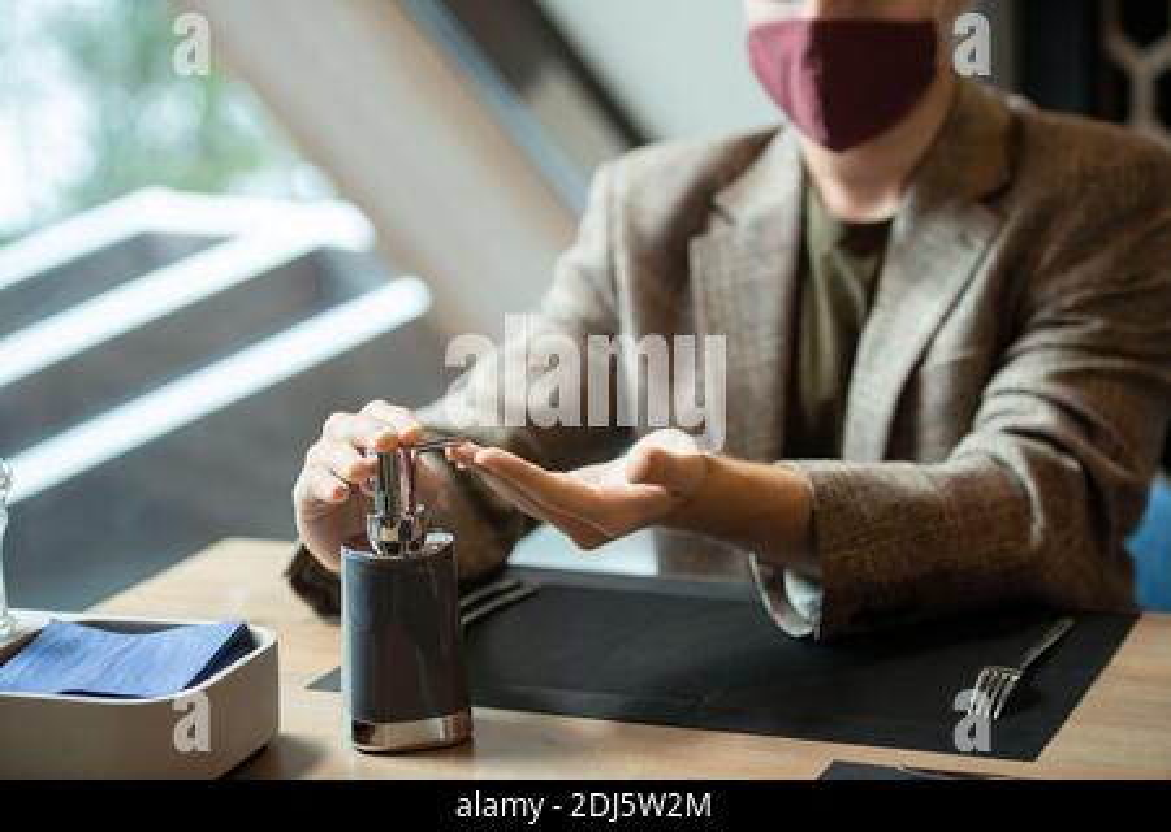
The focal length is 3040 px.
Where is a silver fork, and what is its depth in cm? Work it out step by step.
Pixel: (1010, 677)
Edge pixels: (969, 713), (1070, 620)
Apparent size = √((1070 − 969)² + (713 − 620)²) = 137 px
Physical size ≈ 8.5 cm
Depth = focal length × physical size ÷ apparent size = 3040 × 8.5 ÷ 137 = 188.6 cm
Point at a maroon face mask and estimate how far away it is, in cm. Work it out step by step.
Pixel: (844, 74)
Edge pixels: (758, 74), (935, 71)
Apparent size = √((935 − 758)² + (74 − 71)²) = 177 px
Physical size ≈ 13.2 cm
Depth = focal length × physical size ÷ apparent size = 3040 × 13.2 ÷ 177 = 226.7 cm
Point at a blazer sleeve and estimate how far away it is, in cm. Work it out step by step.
Pixel: (485, 417)
Edge pixels: (329, 614), (610, 167)
Apparent size = √((610 − 329)² + (614 − 167)²) = 528 px
Physical size ≈ 39.5 cm
Depth = focal length × physical size ÷ apparent size = 3040 × 39.5 ÷ 528 = 227.4 cm
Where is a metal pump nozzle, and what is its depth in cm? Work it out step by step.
Pixel: (399, 500)
Edge pixels: (389, 555), (415, 445)
Apparent size = √((415 − 389)² + (555 − 445)²) = 113 px
Physical size ≈ 6.6 cm
Depth = focal length × physical size ÷ apparent size = 3040 × 6.6 ÷ 113 = 177.6 cm
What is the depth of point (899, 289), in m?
2.342
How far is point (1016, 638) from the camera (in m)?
2.007
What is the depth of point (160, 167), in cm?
261.1
